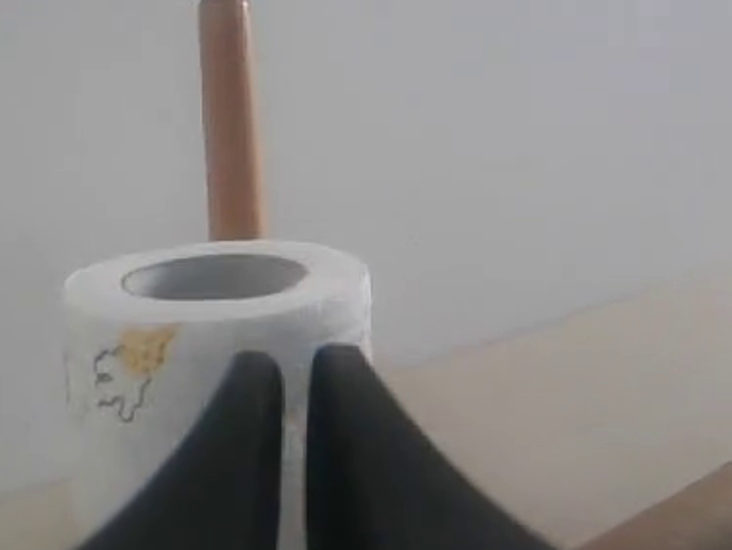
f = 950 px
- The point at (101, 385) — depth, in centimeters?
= 22.5
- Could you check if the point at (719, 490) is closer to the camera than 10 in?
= No
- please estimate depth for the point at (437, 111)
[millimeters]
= 791
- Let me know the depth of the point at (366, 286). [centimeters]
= 25.0
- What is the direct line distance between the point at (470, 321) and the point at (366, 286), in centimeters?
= 62.1
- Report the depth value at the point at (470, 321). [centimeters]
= 86.3
